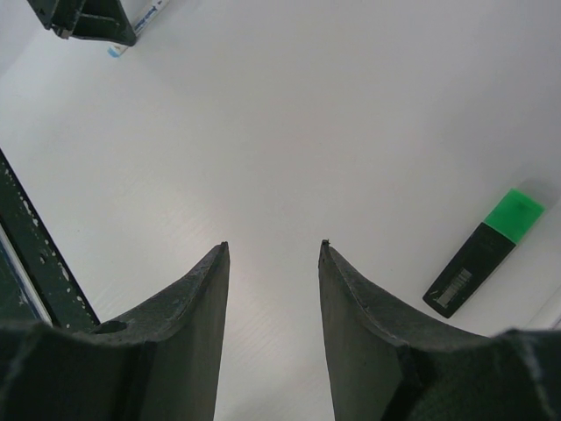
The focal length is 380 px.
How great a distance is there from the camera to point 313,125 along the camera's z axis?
1.105 ft

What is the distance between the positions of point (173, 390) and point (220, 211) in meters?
0.30

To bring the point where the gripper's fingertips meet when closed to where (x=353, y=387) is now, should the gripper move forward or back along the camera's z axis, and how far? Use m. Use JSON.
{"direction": "back", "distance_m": 0.068}

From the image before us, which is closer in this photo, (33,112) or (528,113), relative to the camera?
(528,113)

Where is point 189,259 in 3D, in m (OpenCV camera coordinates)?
(-0.088, 0.047, 0.367)

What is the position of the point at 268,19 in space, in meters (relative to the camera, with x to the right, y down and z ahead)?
(-0.011, -0.182, 0.360)

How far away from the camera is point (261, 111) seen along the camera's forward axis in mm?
354

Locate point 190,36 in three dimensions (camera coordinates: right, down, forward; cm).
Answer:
(-9.3, -17.9, 38.7)

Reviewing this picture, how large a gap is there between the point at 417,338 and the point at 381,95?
0.29 meters

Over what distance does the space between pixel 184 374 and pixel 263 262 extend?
0.27 m

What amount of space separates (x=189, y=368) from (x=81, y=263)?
0.39 m

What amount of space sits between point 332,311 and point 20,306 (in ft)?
1.49

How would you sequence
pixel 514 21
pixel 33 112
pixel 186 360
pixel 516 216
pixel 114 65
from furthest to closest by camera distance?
pixel 33 112
pixel 114 65
pixel 514 21
pixel 516 216
pixel 186 360

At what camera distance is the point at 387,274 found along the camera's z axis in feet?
1.00

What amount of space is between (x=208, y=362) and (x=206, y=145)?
298 mm

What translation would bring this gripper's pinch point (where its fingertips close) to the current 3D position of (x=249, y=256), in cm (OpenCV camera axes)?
(-2.6, 2.5, 19.7)

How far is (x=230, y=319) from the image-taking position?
0.35 m

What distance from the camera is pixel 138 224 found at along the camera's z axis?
390 mm

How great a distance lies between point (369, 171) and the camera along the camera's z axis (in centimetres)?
31.7

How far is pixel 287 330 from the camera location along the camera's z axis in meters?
0.33

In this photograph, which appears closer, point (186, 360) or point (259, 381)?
point (186, 360)

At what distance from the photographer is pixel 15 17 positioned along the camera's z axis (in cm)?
47.9

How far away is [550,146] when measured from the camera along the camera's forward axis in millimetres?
276

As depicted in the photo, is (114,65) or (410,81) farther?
(114,65)

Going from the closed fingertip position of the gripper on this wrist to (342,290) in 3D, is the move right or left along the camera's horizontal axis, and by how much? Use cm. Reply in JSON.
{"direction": "right", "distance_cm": 1.8}

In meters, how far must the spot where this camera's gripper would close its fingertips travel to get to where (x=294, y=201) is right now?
0.19

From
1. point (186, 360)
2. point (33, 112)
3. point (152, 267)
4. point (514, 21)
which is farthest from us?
point (33, 112)
